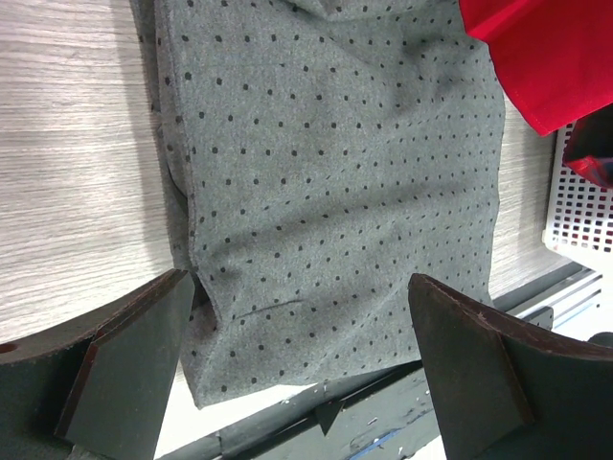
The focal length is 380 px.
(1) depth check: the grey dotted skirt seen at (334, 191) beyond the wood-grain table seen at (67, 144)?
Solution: Yes
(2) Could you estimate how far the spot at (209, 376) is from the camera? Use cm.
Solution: 24.2
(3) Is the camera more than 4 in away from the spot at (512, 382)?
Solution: No
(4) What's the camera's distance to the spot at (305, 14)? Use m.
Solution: 0.265
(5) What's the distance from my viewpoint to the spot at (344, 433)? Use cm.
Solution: 37.3
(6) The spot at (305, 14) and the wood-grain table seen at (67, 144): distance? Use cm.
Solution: 17.9
